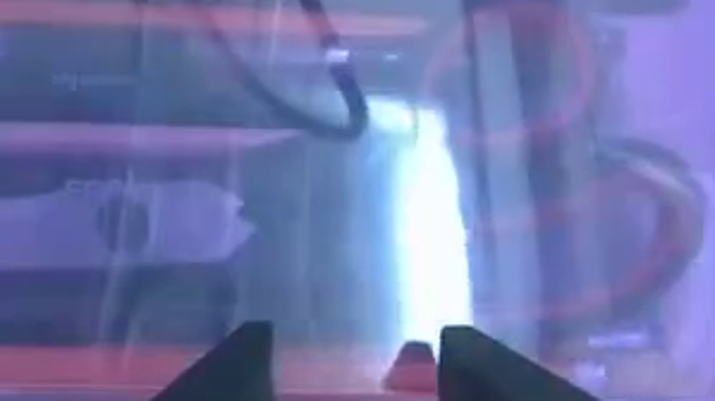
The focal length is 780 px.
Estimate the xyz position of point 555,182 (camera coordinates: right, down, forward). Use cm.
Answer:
(3.3, -0.3, 13.6)

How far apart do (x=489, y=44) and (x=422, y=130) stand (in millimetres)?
23

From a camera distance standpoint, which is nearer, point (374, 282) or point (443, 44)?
point (374, 282)

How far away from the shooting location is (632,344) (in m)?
0.13

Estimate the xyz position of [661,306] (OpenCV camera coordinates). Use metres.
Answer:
(0.049, 0.017, 0.130)

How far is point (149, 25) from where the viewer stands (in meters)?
0.13

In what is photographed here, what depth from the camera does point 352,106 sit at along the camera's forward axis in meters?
0.13

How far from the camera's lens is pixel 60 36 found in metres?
0.13

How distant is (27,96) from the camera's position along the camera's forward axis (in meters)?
0.12

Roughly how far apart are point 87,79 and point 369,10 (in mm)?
52

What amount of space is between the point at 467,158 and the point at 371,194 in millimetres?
18

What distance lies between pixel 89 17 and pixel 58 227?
38 millimetres

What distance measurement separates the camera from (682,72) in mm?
144

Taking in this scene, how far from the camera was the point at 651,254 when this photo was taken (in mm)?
134

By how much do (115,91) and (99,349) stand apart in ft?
0.14

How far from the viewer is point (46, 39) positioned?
126 millimetres

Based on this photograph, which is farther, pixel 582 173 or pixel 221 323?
pixel 582 173

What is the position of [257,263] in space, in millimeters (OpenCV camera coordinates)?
(-16, 10, 120)

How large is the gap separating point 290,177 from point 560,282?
47 millimetres

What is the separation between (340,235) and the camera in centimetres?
12.5
